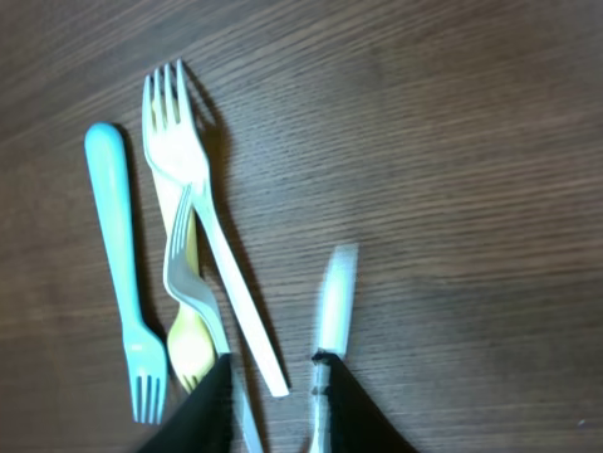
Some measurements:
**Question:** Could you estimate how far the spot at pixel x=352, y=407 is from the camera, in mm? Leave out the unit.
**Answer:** 67

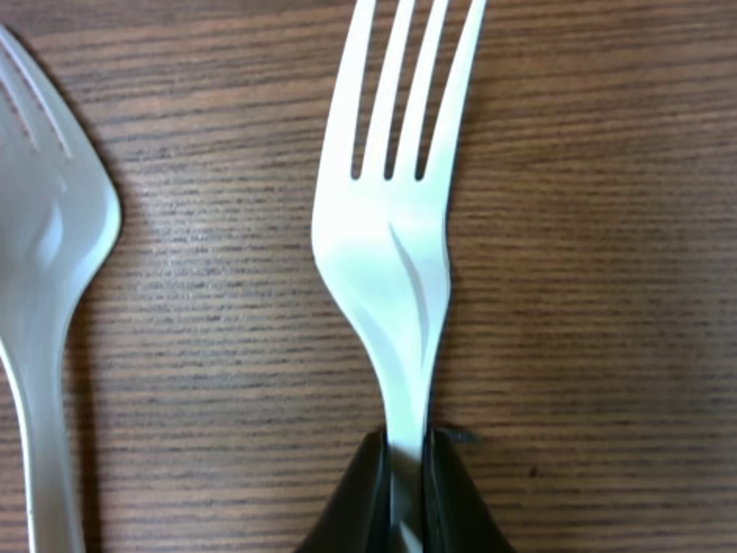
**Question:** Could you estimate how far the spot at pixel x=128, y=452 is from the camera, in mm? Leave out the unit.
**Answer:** 104

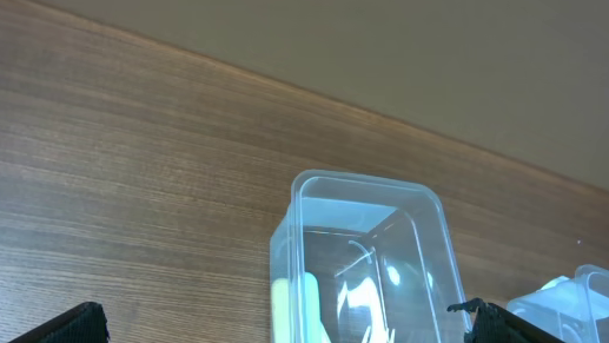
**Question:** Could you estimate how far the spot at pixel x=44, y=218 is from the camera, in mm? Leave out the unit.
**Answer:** 301

